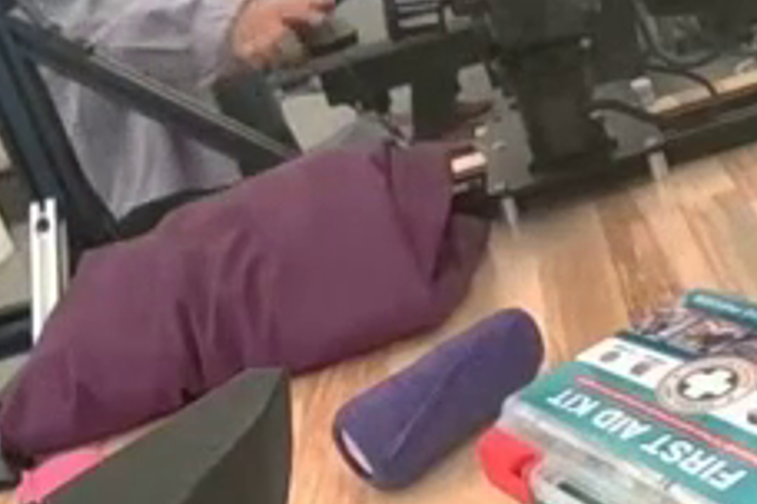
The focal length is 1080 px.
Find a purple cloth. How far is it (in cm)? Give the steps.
Position in the image: (303, 266)
Edge pixels: (31, 355), (454, 214)
Size in pixels = sqrt((454 - 31)^2 + (355 - 214)^2) = 446 px
Physical size: about 27.1 cm
Distance from the camera = focal length * physical size / size in pixels = 1080 * 27.1 / 446 = 65.6 cm
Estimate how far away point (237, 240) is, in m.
0.659
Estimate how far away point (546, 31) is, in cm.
71.1
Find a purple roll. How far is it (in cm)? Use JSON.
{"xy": [416, 416], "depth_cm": 47.4}
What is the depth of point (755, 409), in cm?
35.7
